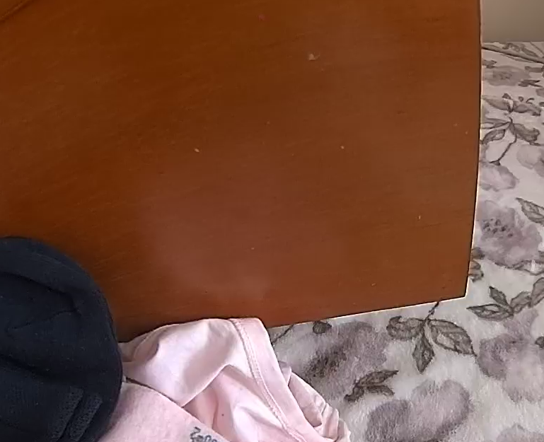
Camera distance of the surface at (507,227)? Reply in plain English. That's 32.5cm.
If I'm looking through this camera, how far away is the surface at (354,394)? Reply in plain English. Depth: 26.3cm.
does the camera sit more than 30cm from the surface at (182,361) no
